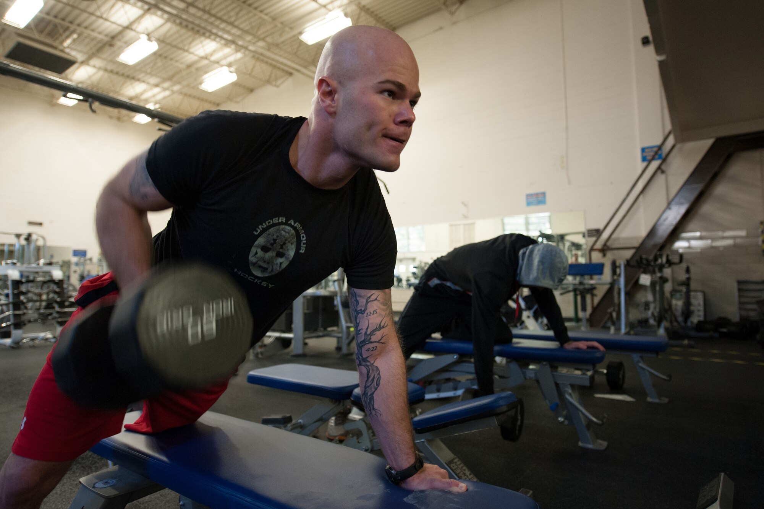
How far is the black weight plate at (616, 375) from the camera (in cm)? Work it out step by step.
Endpoints: (615, 361), (615, 390)
Actual size ≈ 21.2 cm
Size in the image = 390 - 361 = 29 px
Focal length ≈ 430 px
Distance = focal length · actual size / size in the image = 430 · 21.2 / 29 = 314.3 cm
